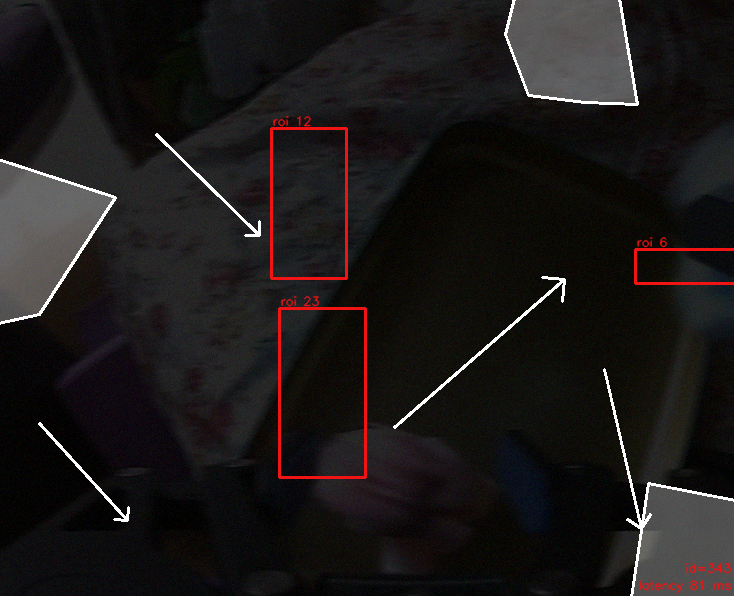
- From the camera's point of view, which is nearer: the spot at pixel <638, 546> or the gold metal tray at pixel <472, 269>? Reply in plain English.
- The spot at pixel <638, 546>, by the look of it.
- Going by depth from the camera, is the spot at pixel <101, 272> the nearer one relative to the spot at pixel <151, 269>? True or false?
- false
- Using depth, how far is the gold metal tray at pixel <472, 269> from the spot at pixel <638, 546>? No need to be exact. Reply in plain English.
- Best guess: 187 mm.
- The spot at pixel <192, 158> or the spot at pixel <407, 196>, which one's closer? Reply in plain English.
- The spot at pixel <407, 196>, I think.
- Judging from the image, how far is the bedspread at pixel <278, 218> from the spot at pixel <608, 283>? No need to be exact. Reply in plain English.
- approx 216 mm
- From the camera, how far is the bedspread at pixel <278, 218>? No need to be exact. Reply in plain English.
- It's roughly 309 mm from the lens.
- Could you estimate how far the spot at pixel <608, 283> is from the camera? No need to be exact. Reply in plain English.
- 277 mm or so.
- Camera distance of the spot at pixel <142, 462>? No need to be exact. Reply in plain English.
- Depth: 481 mm.
